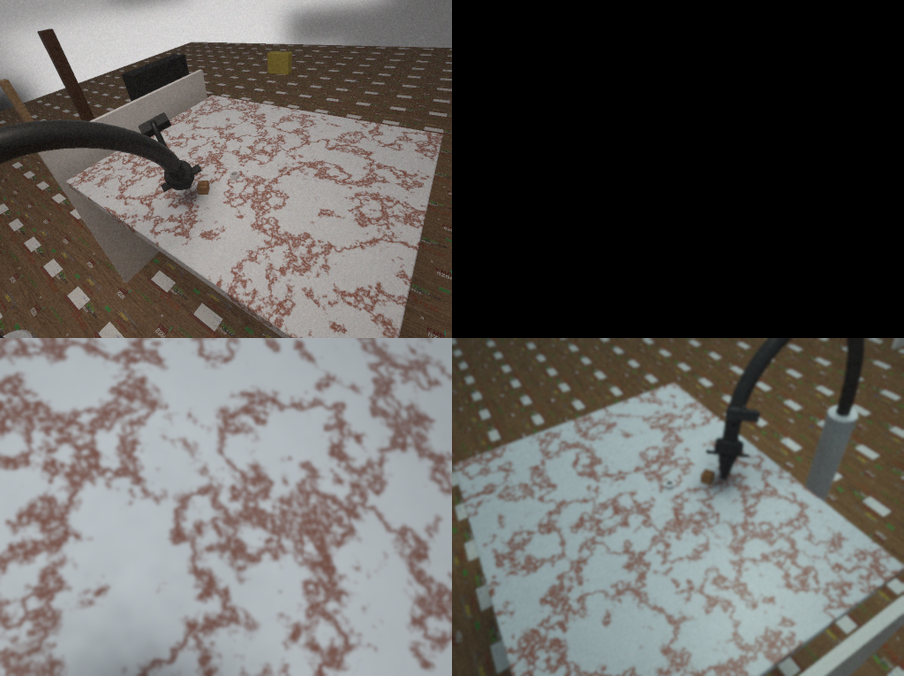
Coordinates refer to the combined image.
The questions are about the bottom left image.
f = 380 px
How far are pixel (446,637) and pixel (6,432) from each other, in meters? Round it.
0.32 meters.
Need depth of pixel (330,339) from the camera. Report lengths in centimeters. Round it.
38 centimeters.
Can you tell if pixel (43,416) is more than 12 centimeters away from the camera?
Yes.
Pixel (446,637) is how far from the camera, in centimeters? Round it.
28 centimeters.
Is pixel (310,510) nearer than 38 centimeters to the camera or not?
Yes.
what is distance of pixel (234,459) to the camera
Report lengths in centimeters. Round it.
28 centimeters.
